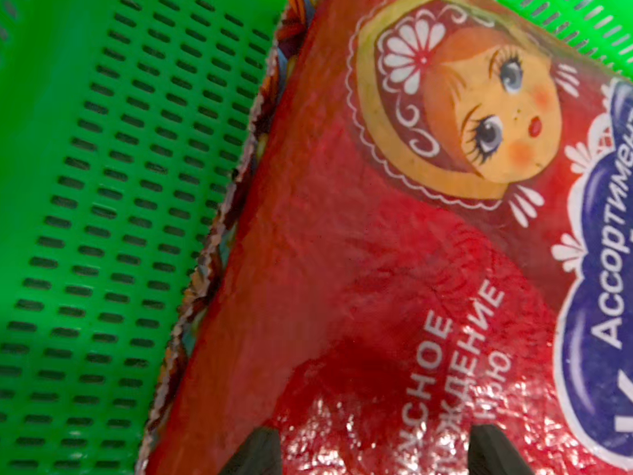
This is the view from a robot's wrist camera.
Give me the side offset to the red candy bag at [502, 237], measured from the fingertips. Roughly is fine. 4 cm to the right to line up with the red candy bag at [502, 237].
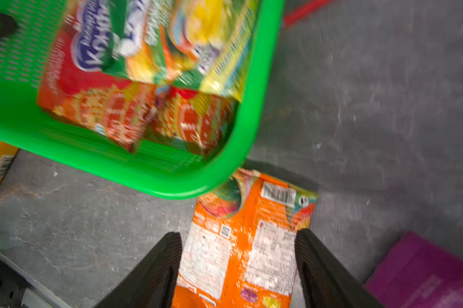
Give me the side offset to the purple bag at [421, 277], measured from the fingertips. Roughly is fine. 14 cm to the right to line up with the purple bag at [421, 277].
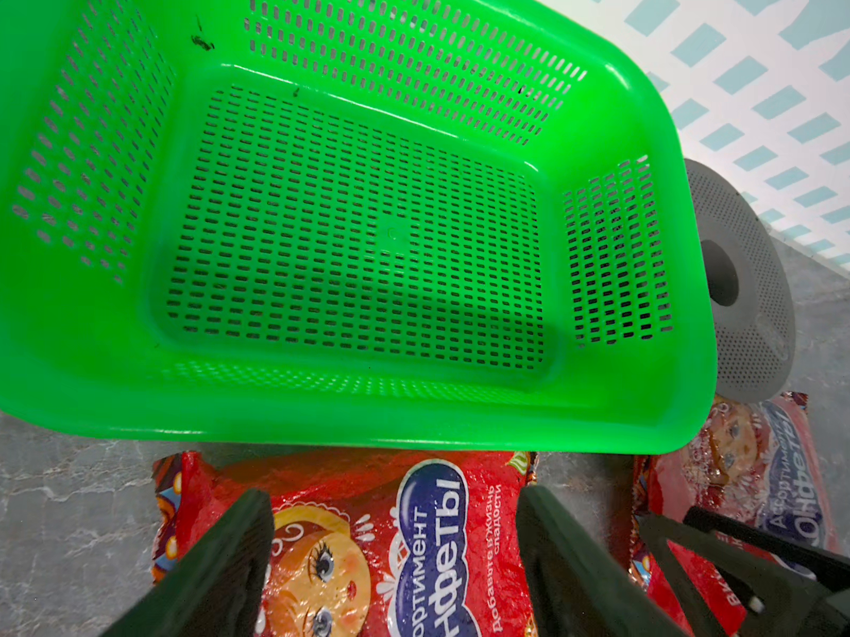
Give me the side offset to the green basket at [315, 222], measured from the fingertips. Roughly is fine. 5 cm to the left to line up with the green basket at [315, 222].
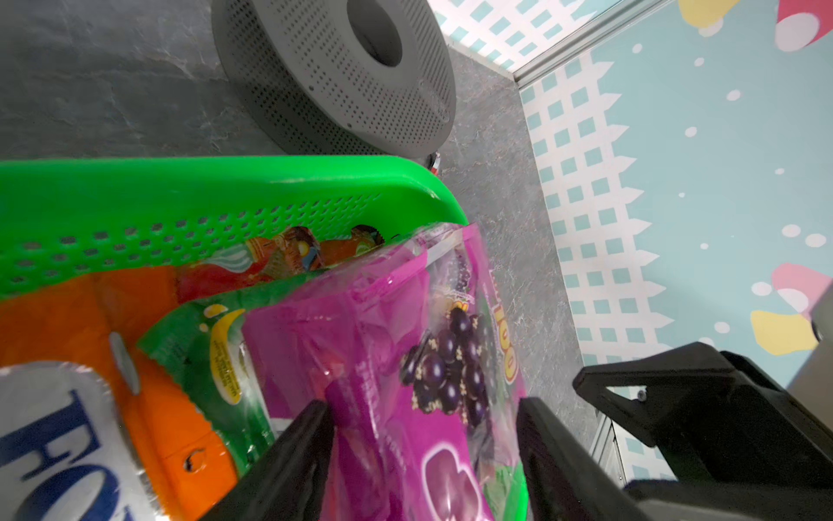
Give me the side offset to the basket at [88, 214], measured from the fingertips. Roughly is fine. 10 cm to the left to line up with the basket at [88, 214].
